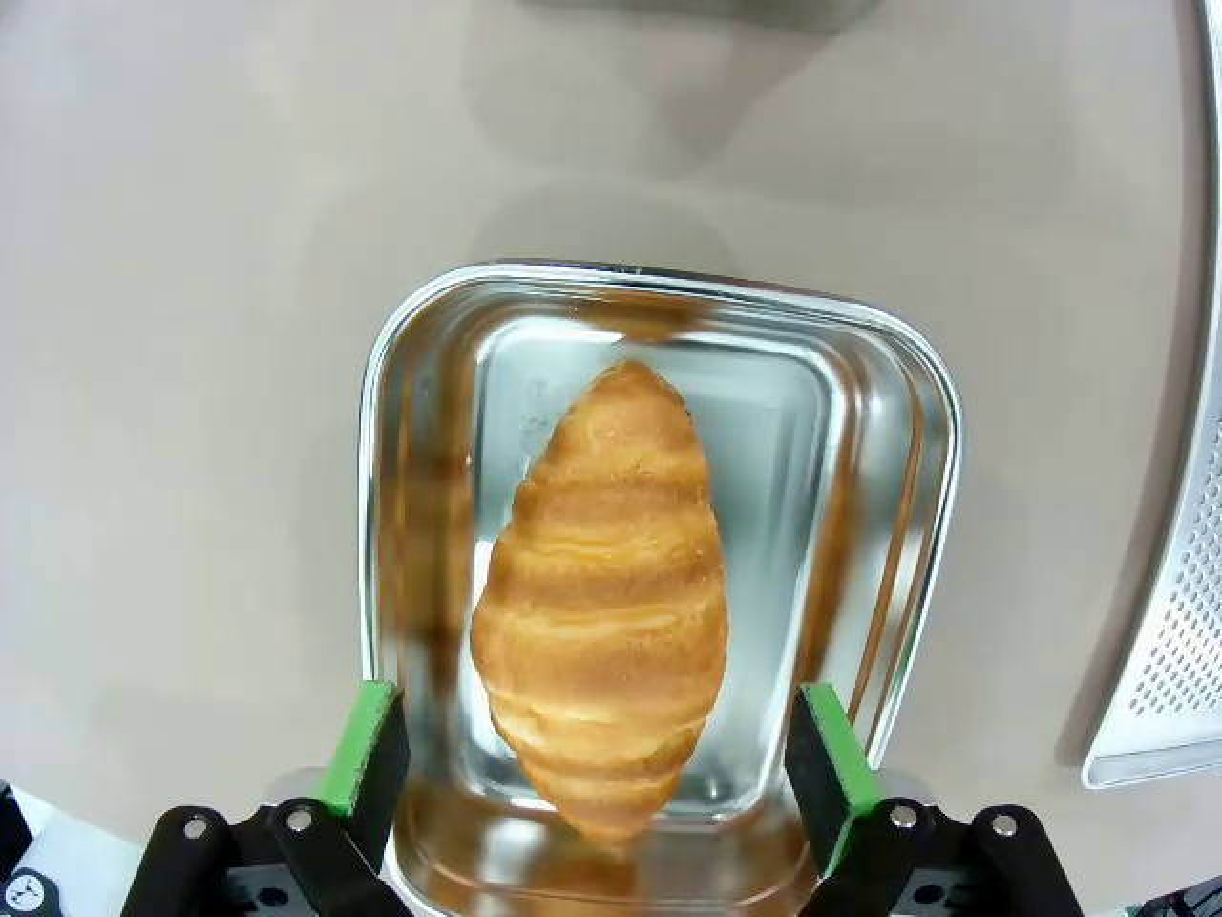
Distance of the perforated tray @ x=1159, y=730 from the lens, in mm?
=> Looks like 219 mm.
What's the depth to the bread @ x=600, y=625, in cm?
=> I'd estimate 16.1 cm.
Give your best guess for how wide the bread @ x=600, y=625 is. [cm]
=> Around 6.4 cm, I'd say.
